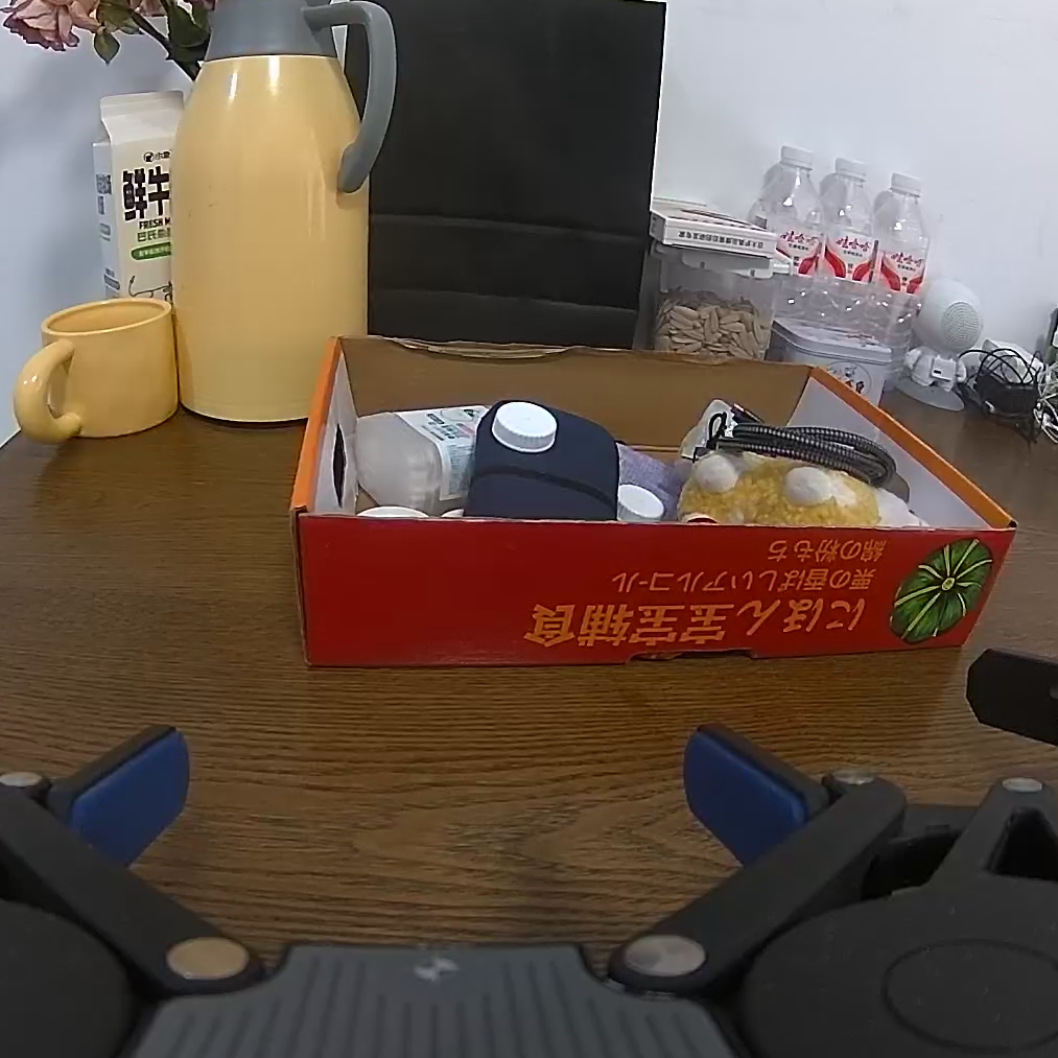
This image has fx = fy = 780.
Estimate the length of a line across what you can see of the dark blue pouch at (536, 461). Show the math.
Actual size ≈ 7.1 cm
Edge pixels: (472, 458), (617, 465)
Apparent size = √((617 - 472)² + (465 - 458)²) = 145 px
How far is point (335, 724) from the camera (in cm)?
28.2
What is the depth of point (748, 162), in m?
0.65
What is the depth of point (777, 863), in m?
0.07
